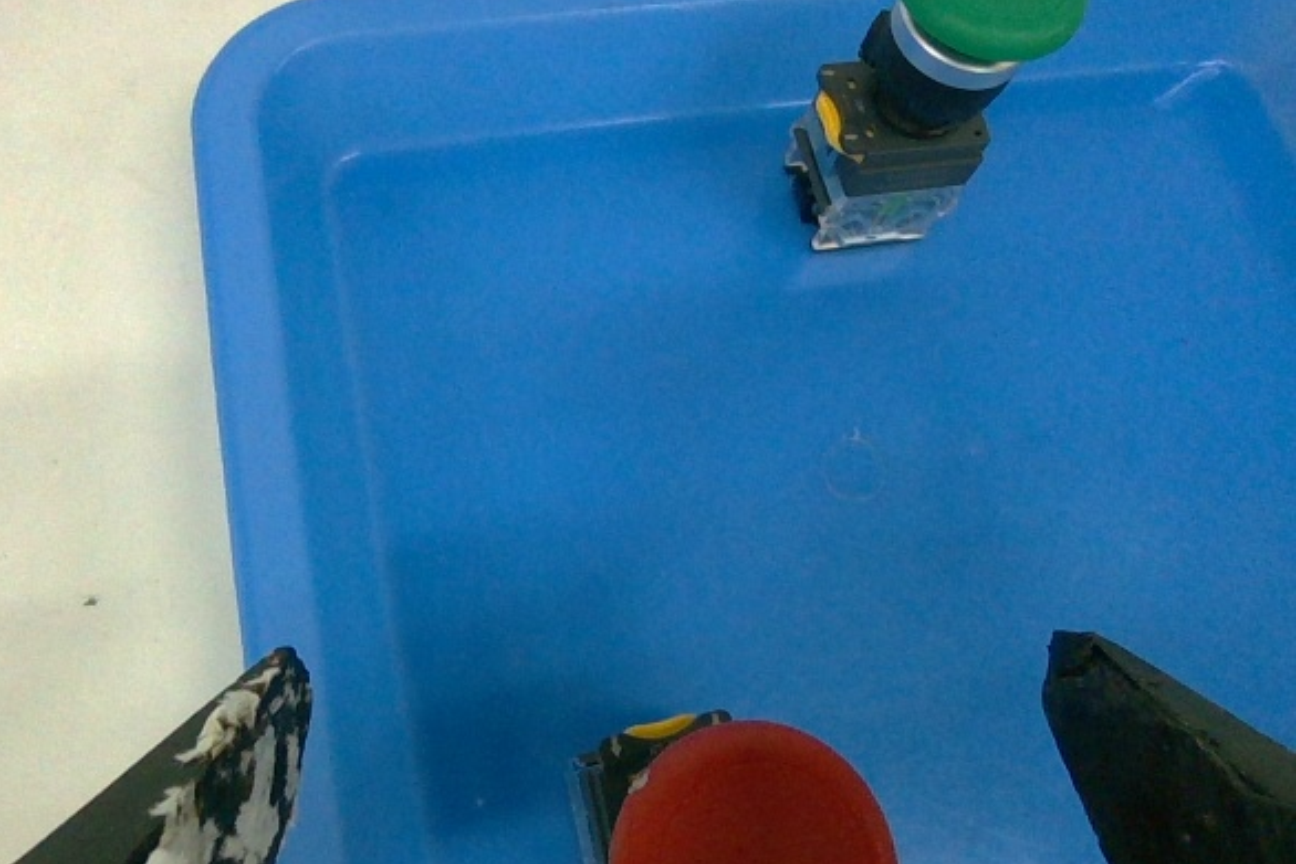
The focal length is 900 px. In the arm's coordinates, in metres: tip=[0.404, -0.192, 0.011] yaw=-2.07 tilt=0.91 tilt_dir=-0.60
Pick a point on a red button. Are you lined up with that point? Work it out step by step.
Red button: pixel (748, 858)
Spot straight below the gripper: (619, 735)
Gap right in the picture ≈ 0.011 m
Gap up in the picture ≈ -0.019 m
Picture right, in the arm's axes = (cos(yaw), sin(yaw)) = (cos(-2.07), sin(-2.07)) = (-0.479, -0.878)
Picture up, in the arm's axes = (-sin(yaw), cos(yaw)) = (0.878, -0.479)
Move = gap right · picture right + gap up · picture up = 0.011 · (-0.479, -0.878) + (-0.019) · (0.878, -0.479) = (-0.022, -0.001) m
New position = tip + move = (0.404, -0.192) + (-0.022, -0.001) = (0.382, -0.193) m
Distance to move = √((-0.022)² + (-0.001)²) = 0.022 m
Lined up (within 0.02 m)? 0.022 ≥ 0.02, so no
